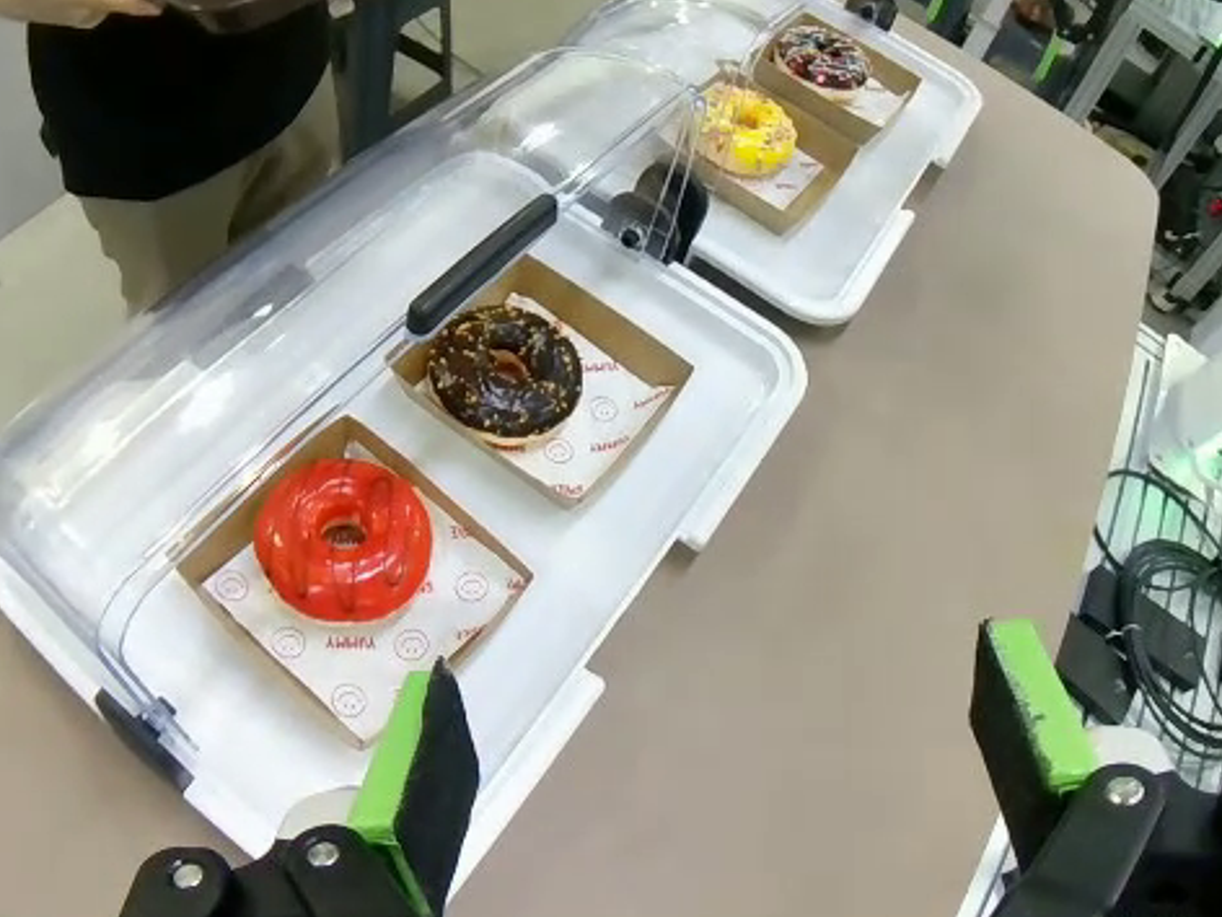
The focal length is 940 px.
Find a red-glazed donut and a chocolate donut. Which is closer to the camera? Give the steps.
Red-glazed donut: at (340, 542), depth: about 48.8 cm
Chocolate donut: at (508, 376), depth: about 58.7 cm
Compare the depths: 48.8 < 58.7
Closer: red-glazed donut
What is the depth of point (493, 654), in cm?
50.1
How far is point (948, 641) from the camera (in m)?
0.64
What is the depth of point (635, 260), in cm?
72.9
